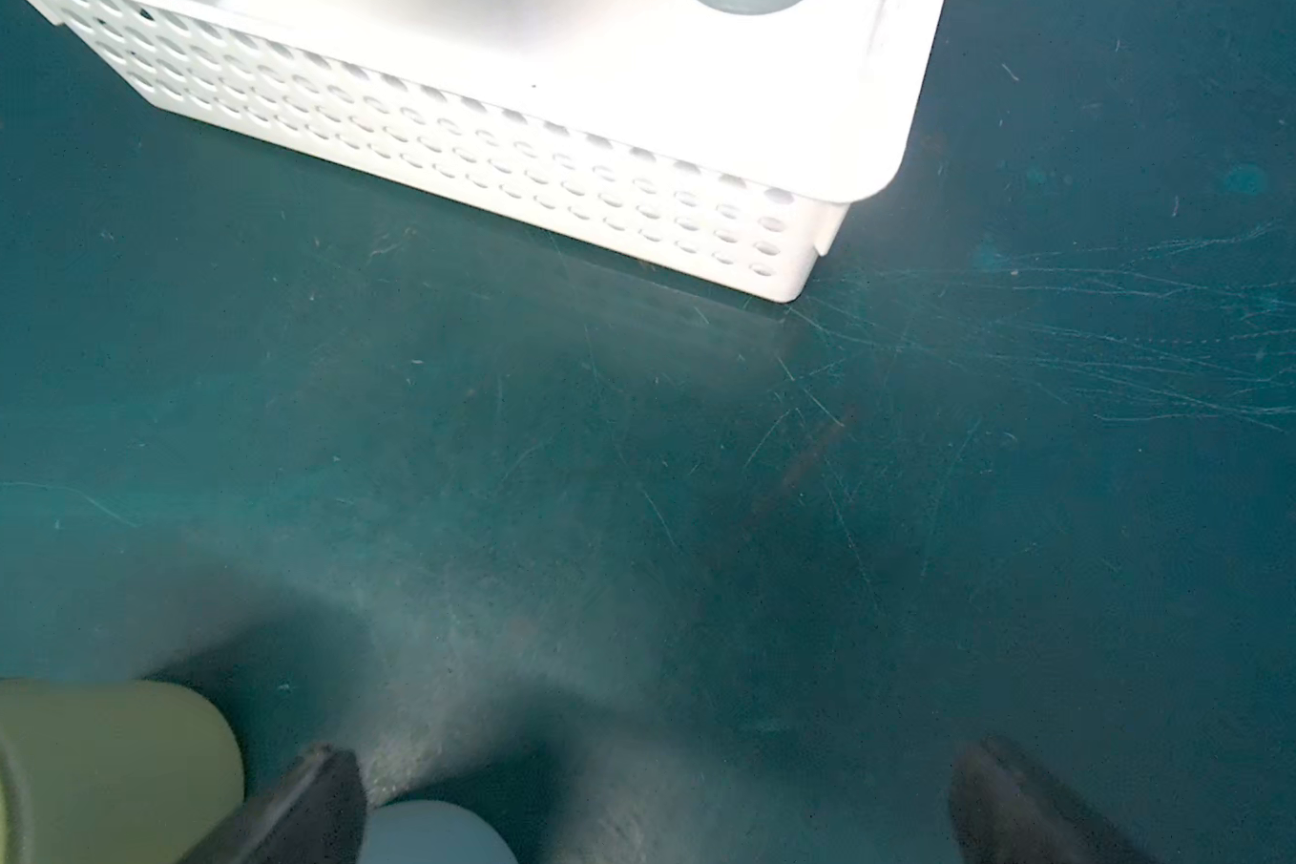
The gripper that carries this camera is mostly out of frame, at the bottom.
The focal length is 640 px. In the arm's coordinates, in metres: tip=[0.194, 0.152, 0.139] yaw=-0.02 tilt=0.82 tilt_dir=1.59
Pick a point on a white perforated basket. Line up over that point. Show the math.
White perforated basket: pixel (514, 69)
Where the gripper would land: (659, 740)
Offset right in the picture ~ -0.070 m
Offset up in the picture ~ 0.274 m
Picture right, in the arm's axes = (cos(yaw), sin(yaw)) = (cos(-0.02), sin(-0.02)) = (1.000, -0.020)
Picture up, in the arm's axes = (-sin(yaw), cos(yaw)) = (0.020, 1.000)
Move = offset right * picture right + offset up * picture up = -0.070 * (1.000, -0.020) + 0.274 * (0.020, 1.000) = (-0.065, 0.275) m
New position = tip + move = (0.194, 0.152) + (-0.065, 0.275) = (0.129, 0.427) m
Distance to move = sqrt((-0.065)**2 + 0.275**2) = 0.283 m
Lined up to begin with (within 0.02 m)? 0.283 >= 0.02, so no
